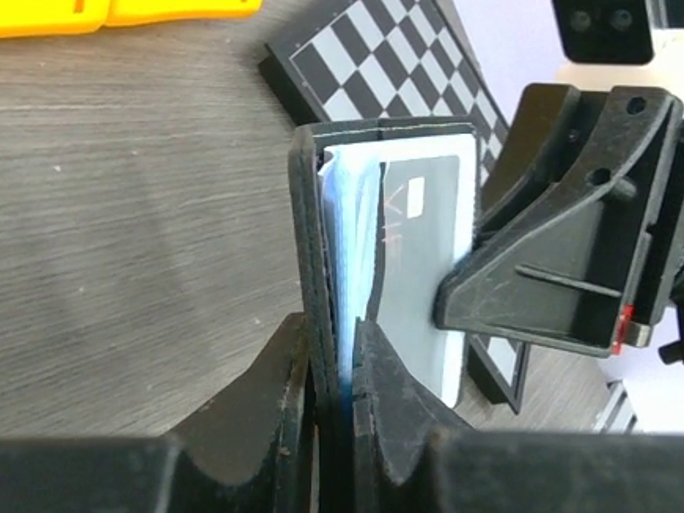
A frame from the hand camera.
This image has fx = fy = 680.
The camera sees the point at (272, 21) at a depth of 45.5 centimetres.
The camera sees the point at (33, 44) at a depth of 29.4 centimetres.
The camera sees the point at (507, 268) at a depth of 22.4 centimetres.
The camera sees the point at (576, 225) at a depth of 24.3 centimetres.
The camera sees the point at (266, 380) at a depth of 10.5 centimetres.
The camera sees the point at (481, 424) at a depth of 49.7 centimetres.
